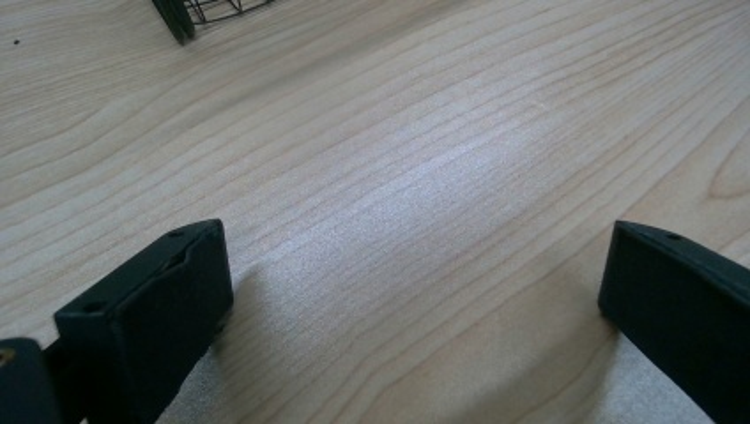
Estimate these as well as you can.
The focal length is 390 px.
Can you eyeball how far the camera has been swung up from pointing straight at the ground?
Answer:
Roughly 26 deg.
